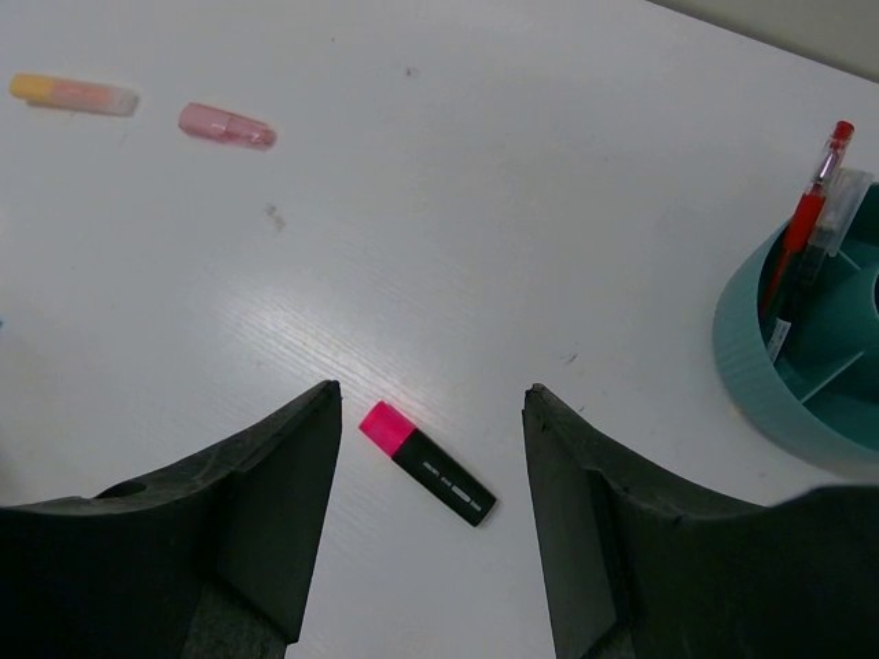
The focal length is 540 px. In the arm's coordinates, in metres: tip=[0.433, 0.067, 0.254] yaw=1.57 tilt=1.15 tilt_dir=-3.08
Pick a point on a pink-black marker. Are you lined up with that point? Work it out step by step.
Pink-black marker: at (386, 426)
Spot straight below the gripper: (486, 446)
Error right in the picture ≈ -0.068 m
Error up in the picture ≈ 0.013 m
Picture right, in the arm's axes = (cos(yaw), sin(yaw)) = (cos(1.57), sin(1.57)) = (0.001, 1.000)
Picture up, in the arm's axes = (-sin(yaw), cos(yaw)) = (-1.000, 0.001)
Move = error right × picture right + error up × picture up = -0.068 × (0.001, 1.000) + 0.013 × (-1.000, 0.001) = (-0.013, -0.068) m
New position = tip + move = (0.433, 0.067) + (-0.013, -0.068) = (0.420, -0.001) m
Distance to move = √((-0.013)² + (-0.068)²) = 0.069 m
Lined up (within 0.02 m)? 0.069 ≥ 0.02, so no
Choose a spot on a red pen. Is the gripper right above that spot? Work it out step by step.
Red pen: at (804, 218)
Spot straight below the gripper: (486, 446)
Error right in the picture ≈ 0.175 m
Error up in the picture ≈ 0.109 m
Picture right, in the arm's axes = (cos(yaw), sin(yaw)) = (cos(1.57), sin(1.57)) = (0.001, 1.000)
Picture up, in the arm's axes = (-sin(yaw), cos(yaw)) = (-1.000, 0.001)
Move = error right × picture right + error up × picture up = 0.175 × (0.001, 1.000) + 0.109 × (-1.000, 0.001) = (-0.109, 0.175) m
New position = tip + move = (0.433, 0.067) + (-0.109, 0.175) = (0.324, 0.242) m
Distance to move = √((-0.109)² + 0.175²) = 0.206 m
Lined up (within 0.02 m)? 0.206 ≥ 0.02, so no
